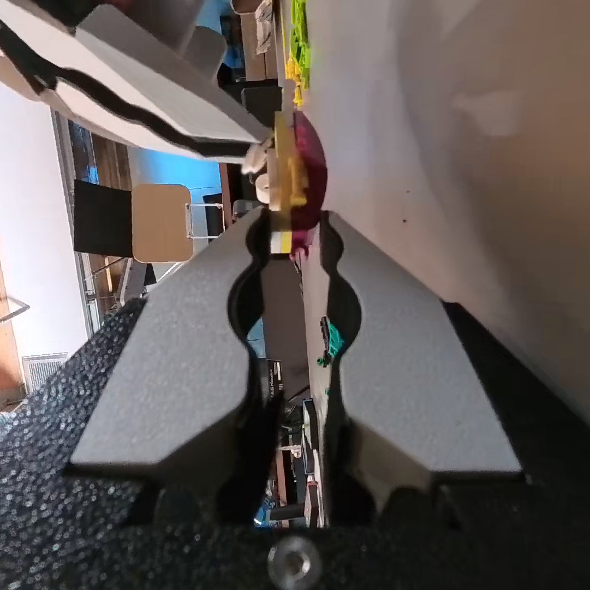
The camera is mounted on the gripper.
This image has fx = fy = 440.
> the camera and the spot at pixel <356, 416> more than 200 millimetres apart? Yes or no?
No
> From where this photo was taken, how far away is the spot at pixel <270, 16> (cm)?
53.4 centimetres
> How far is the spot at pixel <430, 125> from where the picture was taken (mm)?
122 millimetres
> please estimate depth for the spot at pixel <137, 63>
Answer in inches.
5.2 inches
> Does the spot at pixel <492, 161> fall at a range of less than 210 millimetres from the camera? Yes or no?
Yes
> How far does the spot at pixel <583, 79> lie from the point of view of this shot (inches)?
2.6 inches
